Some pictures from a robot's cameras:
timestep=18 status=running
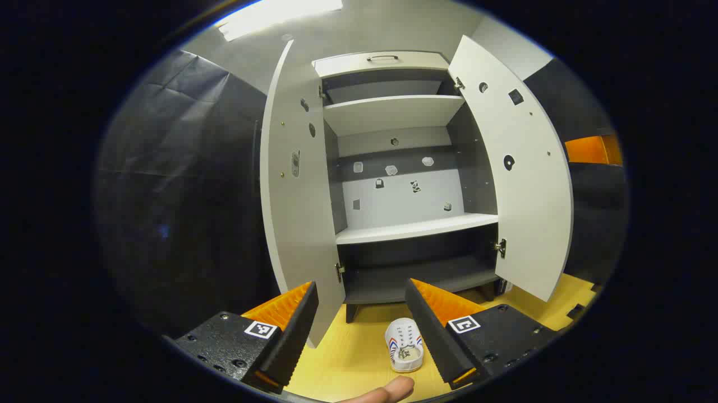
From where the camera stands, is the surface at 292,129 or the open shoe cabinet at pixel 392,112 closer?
surface at 292,129
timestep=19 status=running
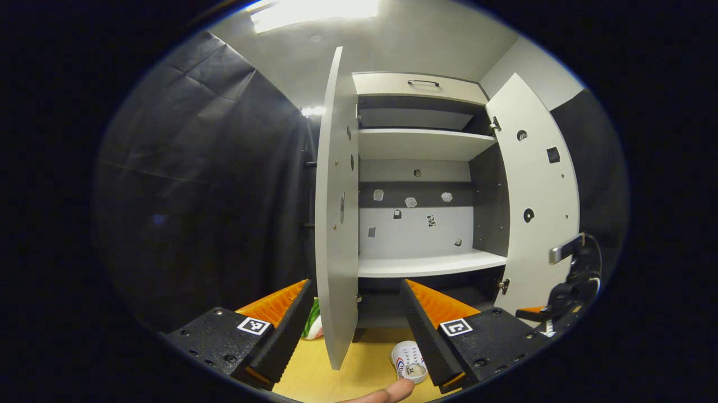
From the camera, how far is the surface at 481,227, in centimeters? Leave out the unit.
58.9
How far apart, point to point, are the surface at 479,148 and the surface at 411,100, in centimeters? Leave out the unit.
32.5
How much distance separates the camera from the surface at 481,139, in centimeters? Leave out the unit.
46.0
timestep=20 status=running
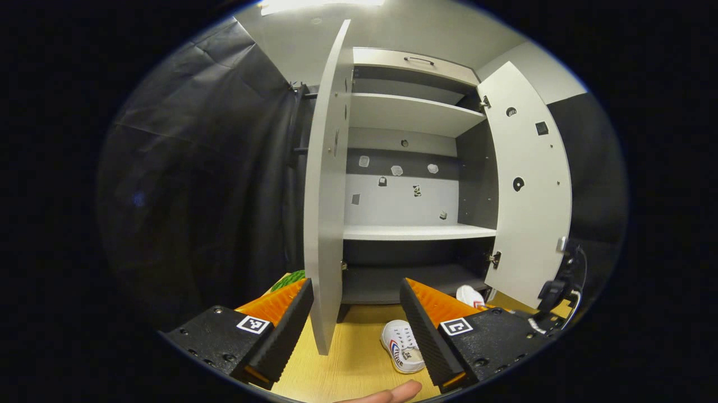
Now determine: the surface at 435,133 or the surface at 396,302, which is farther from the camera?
surface at 435,133
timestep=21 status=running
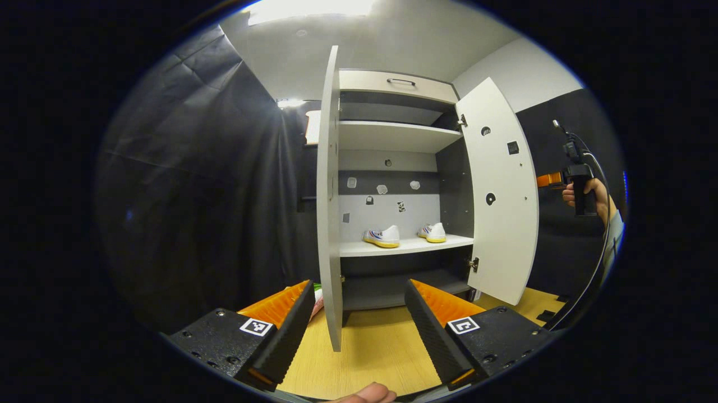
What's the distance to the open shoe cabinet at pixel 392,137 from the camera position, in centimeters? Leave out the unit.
64.6
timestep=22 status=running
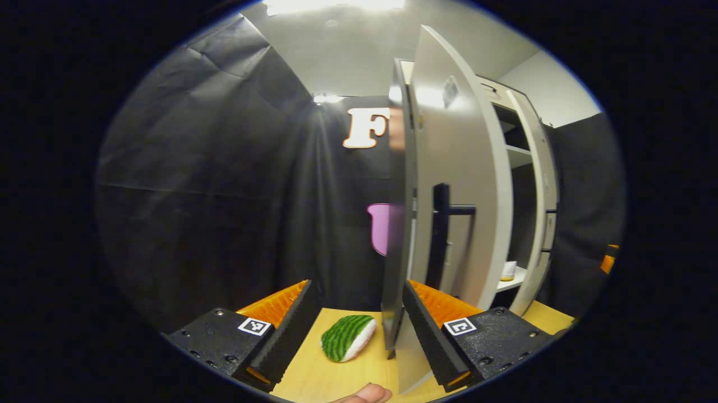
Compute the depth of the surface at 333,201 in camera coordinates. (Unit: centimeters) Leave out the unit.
94.2
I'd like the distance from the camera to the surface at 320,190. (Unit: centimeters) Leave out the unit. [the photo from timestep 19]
20.1
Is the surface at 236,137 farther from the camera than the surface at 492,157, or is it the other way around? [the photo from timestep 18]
surface at 236,137
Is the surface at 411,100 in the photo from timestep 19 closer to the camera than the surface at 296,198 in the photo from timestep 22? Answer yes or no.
yes
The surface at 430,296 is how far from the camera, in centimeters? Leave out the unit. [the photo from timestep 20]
10.9
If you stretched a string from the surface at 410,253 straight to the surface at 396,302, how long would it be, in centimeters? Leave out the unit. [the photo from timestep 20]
31.8
